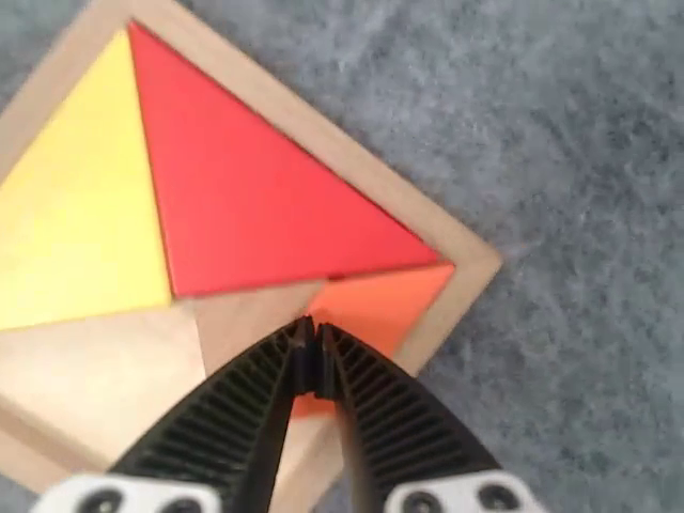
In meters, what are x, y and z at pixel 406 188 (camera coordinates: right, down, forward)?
(0.019, -0.017, 0.130)

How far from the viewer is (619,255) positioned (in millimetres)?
141

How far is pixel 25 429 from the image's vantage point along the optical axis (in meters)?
0.128

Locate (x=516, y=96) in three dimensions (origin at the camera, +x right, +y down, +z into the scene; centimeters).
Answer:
(5.0, -4.3, 13.5)

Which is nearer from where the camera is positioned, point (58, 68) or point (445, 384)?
point (58, 68)

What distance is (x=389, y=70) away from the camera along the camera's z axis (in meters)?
0.132

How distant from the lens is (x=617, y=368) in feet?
0.472

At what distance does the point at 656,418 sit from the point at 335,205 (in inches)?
4.60

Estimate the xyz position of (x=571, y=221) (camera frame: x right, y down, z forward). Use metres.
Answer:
(0.067, -0.008, 0.139)

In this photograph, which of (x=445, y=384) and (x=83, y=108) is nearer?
(x=83, y=108)

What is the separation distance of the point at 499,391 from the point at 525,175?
2.46 inches

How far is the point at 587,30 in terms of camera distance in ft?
0.442

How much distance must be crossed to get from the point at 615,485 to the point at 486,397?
0.050 meters

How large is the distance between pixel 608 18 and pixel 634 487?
13.8 centimetres

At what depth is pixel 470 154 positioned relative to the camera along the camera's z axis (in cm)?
13.6

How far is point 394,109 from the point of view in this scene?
13.3 centimetres

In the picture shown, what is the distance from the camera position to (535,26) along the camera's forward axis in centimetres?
13.4

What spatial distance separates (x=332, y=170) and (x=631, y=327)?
0.325ft

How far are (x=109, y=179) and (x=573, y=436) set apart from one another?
148 mm

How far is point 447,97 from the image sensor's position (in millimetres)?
134
